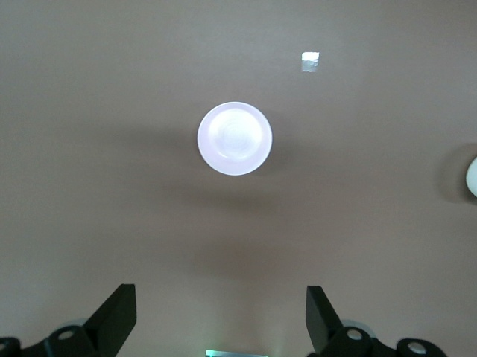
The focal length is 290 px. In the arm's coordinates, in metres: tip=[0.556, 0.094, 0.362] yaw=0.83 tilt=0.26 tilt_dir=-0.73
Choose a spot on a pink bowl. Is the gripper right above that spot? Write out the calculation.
Pink bowl: pixel (235, 138)
Going straight down, the gripper lands at: (233, 145)
Offset right in the picture ≈ 0.003 m
Offset up in the picture ≈ 0.011 m
Picture right, in the arm's axes = (cos(yaw), sin(yaw)) = (cos(0.83), sin(0.83)) = (0.675, 0.738)
Picture up, in the arm's axes = (-sin(yaw), cos(yaw)) = (-0.738, 0.675)
Move = offset right × picture right + offset up × picture up = 0.003 × (0.675, 0.738) + 0.011 × (-0.738, 0.675) = (-0.006, 0.010) m
Goal = tip + move = (0.556, 0.094) + (-0.006, 0.010) = (0.550, 0.104) m
Length of the move = √((-0.006)² + 0.010²) = 0.012 m
Lined up (within 0.02 m)? 0.012 < 0.02, so yes
